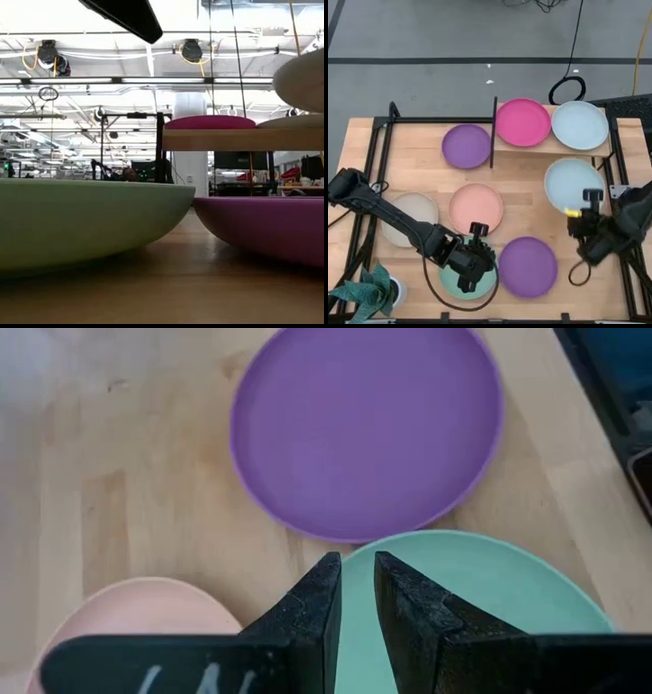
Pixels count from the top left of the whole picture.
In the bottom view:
**Question:** Current distance from fingertips to the purple plate at (367, 424) in cm? Just the number.
**Answer:** 16.9

